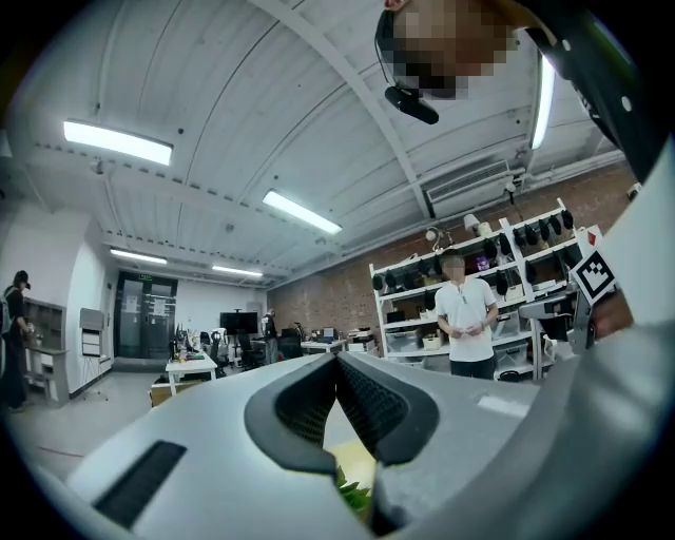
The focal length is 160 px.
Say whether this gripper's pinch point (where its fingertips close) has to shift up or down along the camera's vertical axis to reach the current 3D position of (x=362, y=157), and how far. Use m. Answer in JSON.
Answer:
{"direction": "up", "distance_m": 1.346}

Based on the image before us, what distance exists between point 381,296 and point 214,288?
15.063 feet

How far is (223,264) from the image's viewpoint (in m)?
3.334

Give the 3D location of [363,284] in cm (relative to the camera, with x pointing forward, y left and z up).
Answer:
(325.9, -58.2, -29.0)

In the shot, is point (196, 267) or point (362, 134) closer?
point (362, 134)

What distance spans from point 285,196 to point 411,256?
75.27 inches

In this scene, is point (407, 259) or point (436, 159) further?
point (407, 259)

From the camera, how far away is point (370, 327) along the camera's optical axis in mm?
3005

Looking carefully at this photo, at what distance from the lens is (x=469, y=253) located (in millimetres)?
1993

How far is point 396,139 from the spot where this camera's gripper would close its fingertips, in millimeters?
1818

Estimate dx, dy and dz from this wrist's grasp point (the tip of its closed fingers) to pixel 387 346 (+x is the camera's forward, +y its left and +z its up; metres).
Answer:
(2.044, -0.763, -1.072)

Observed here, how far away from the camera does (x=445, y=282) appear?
5.842ft

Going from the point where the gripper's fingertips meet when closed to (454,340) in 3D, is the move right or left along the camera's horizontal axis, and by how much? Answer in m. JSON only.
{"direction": "right", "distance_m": 0.900}

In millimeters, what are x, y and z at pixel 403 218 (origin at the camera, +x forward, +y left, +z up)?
(2859, -1317, 998)

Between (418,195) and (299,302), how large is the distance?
3805 mm

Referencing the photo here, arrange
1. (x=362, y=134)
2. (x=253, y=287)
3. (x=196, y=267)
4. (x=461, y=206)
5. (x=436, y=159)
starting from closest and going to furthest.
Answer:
1. (x=362, y=134)
2. (x=436, y=159)
3. (x=461, y=206)
4. (x=196, y=267)
5. (x=253, y=287)

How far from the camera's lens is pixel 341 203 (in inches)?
91.24

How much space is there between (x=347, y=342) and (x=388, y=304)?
48.14 inches

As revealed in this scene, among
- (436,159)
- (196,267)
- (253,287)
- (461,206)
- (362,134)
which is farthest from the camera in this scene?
(253,287)

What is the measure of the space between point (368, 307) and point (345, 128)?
113.47 inches

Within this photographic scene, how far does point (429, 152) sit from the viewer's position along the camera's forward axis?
1.495 meters

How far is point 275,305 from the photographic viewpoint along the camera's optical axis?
5.077 metres

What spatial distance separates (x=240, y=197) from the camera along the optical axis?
1863 mm

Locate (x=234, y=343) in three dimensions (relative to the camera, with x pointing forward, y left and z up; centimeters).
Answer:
(425.0, 314.8, -229.2)

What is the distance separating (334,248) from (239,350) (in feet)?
14.264

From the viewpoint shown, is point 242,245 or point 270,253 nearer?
point 242,245

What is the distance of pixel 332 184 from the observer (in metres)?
1.941
